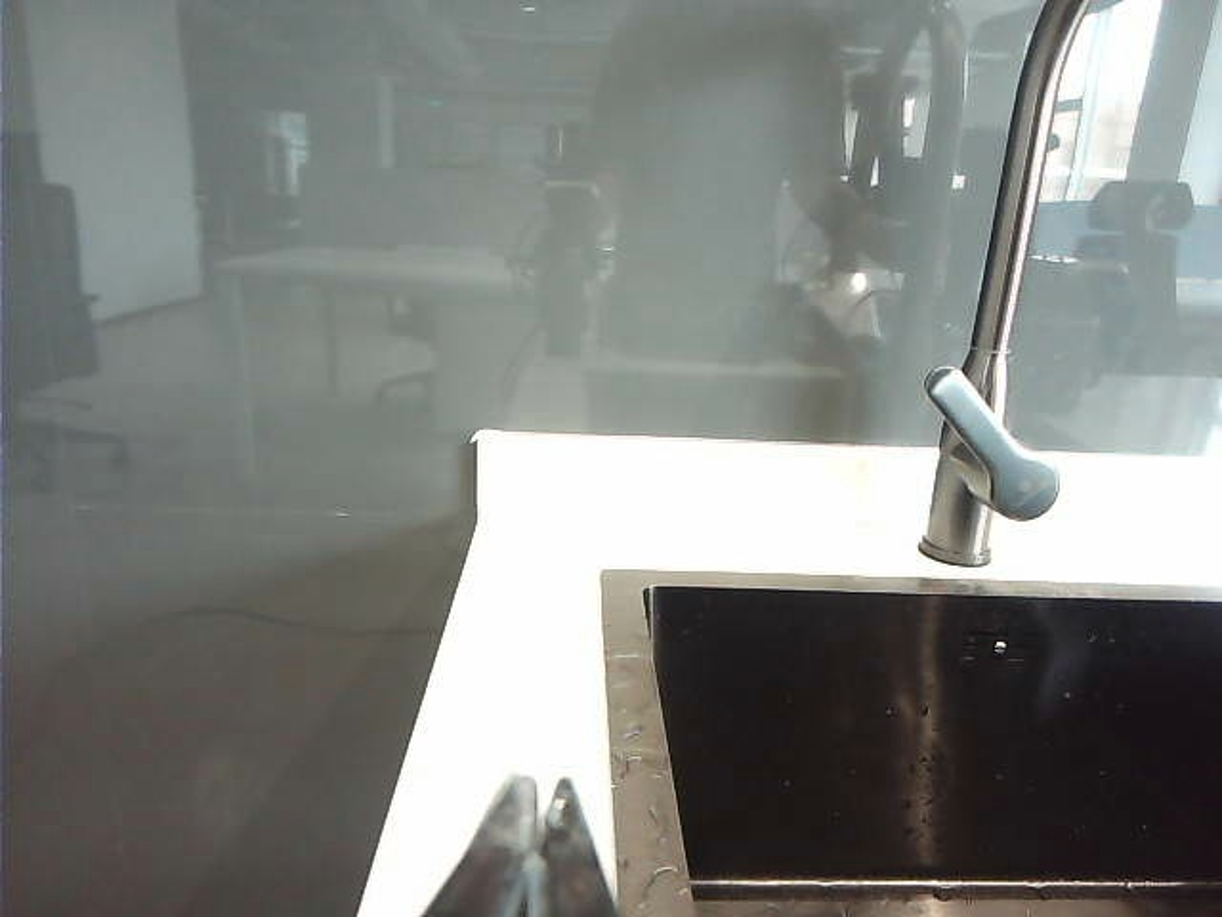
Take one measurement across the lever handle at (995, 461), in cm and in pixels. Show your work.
Actual span: about 10.1 cm
Edge pixels: (924, 387), (1043, 511)
Span in the image = sqrt((1043 - 924)^2 + (511 - 387)^2) = 172 px
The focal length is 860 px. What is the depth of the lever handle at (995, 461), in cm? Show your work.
Distance from the camera = focal length * actual span / span in the image = 860 * 10.1 / 172 = 50.5 cm
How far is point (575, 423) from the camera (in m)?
0.65
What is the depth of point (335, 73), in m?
0.57
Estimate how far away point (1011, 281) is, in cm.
53.9
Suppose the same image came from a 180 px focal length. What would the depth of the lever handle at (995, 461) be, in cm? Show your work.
Distance from the camera = focal length * actual span / span in the image = 180 * 10.1 / 172 = 10.6 cm
